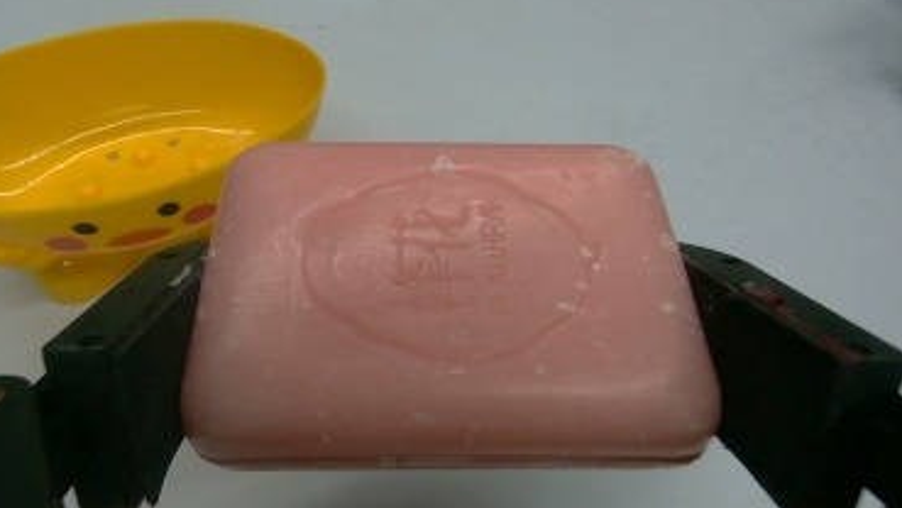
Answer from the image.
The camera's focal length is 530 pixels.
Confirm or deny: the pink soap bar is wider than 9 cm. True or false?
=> false
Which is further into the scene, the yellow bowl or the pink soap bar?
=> yellow bowl
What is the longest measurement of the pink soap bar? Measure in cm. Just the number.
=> 7.2
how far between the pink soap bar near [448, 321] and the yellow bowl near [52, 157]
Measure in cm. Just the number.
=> 15.9
